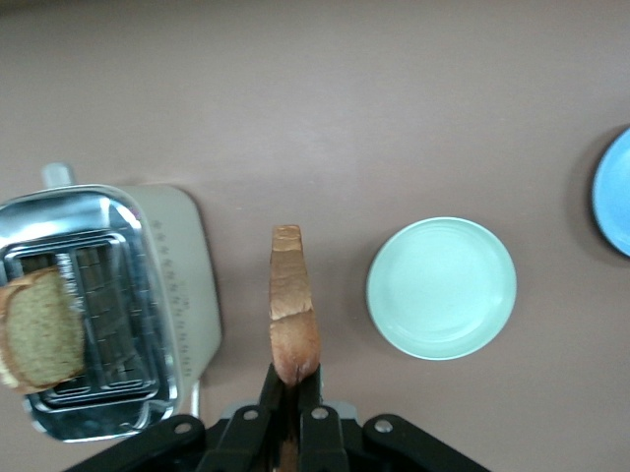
> What's the z-distance of the toaster from the camera? Report lengths in cm. Round it. Answer in JSON.
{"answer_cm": 41}
> narrower than 10 cm, the pale green plate? Answer in JSON.
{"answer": false}
> the pale green plate or the brown bread slice nearer to camera
Answer in JSON.
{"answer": "brown bread slice"}
> How far is the brown bread slice at column 293, row 300 to the pale green plate at column 442, row 287? Report lengths in cm. Round it. Answer in JSON.
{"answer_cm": 41}
